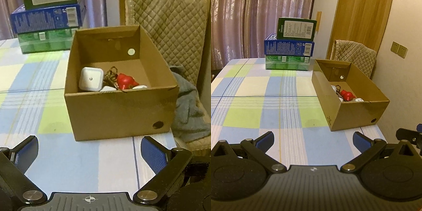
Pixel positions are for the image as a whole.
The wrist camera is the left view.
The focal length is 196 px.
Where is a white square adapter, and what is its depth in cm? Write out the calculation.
Location: (91, 79)
Edges: (79, 78), (103, 80)
Span in the image = √((103 − 79)² + (80 − 78)²) = 24 px
Real span ≈ 6.4 cm
Depth = focal length × real span / span in the image = 196 × 6.4 / 24 = 52.3 cm
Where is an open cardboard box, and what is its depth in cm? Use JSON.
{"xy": [116, 113], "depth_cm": 36.5}
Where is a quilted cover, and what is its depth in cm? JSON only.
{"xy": [168, 21], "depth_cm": 82.7}
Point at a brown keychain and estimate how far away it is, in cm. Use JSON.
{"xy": [111, 74], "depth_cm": 56.9}
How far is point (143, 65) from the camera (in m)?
0.616
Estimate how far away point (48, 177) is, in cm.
35.5
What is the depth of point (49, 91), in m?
0.576
